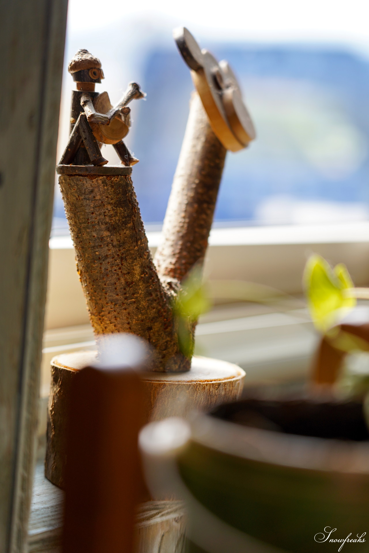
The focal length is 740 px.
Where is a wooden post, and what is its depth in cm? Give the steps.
Position in the image: (191, 198)
Edge pixels: (174, 290), (197, 94)
Size in pixels = sqrt((197 - 174)^2 + (290 - 94)^2) = 197 px
Physical size ≈ 9.7 cm
Depth = focal length * physical size / size in pixels = 740 * 9.7 / 197 = 36.4 cm
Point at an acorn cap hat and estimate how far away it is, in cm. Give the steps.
Position in the image: (83, 61)
Edge pixels: (68, 65), (99, 60)
Size in pixels = sqrt((99 - 68)^2 + (65 - 60)^2) = 31 px
Physical size ≈ 1.3 cm
Depth = focal length * physical size / size in pixels = 740 * 1.3 / 31 = 31.0 cm
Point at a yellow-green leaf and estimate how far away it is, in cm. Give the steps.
Position in the image: (327, 292)
Edge pixels: (320, 255), (332, 325)
Size in pixels = sqrt((332 - 320)^2 + (325 - 255)^2) = 71 px
Physical size ≈ 3.1 cm
Depth = focal length * physical size / size in pixels = 740 * 3.1 / 71 = 32.3 cm
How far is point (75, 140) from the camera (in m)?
0.296
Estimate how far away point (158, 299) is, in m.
0.323
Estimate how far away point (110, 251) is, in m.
0.303
